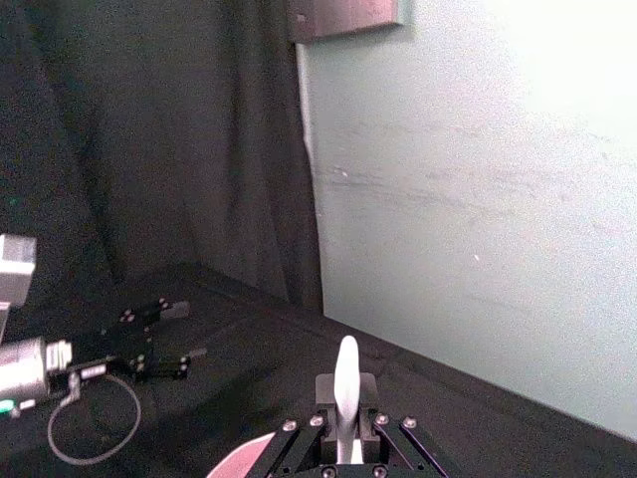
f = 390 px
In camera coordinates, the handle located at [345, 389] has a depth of 14.3 centimeters.
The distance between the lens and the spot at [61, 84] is 69.3 centimeters.
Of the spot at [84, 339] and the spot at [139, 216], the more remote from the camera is the spot at [139, 216].
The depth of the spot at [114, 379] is 53.3 centimeters.
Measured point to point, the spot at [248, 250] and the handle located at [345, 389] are 86.8 centimeters apart.
